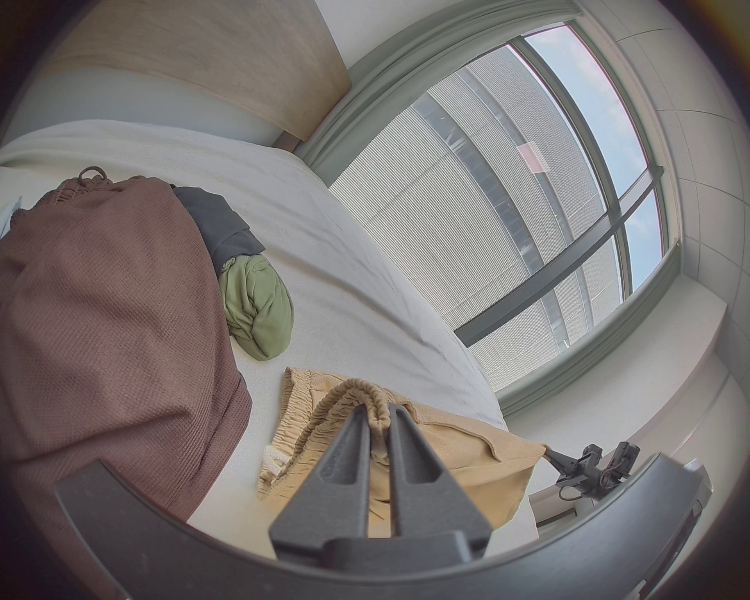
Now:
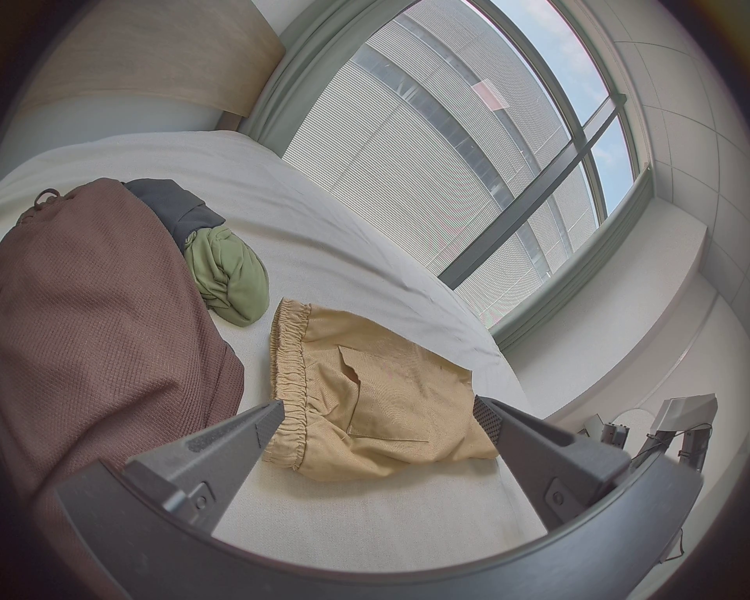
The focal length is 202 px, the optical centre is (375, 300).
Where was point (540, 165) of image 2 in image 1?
[573, 233]
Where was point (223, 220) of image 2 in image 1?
[262, 249]
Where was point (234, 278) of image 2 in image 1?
[262, 314]
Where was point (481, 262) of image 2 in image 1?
[501, 325]
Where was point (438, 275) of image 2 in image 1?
[455, 330]
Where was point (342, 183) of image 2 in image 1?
[380, 224]
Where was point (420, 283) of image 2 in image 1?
[436, 337]
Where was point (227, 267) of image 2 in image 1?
[258, 302]
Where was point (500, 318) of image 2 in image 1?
[510, 382]
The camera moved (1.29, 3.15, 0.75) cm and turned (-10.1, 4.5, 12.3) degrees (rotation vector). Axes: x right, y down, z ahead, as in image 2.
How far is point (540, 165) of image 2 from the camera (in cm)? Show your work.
Same point in image 1: (573, 233)
Lens distortion: too large to triangulate
Estimated depth ≈ 104.4 cm
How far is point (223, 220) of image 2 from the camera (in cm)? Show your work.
Same point in image 1: (262, 249)
Lens distortion: too large to triangulate
Estimated depth ≈ 22.9 cm
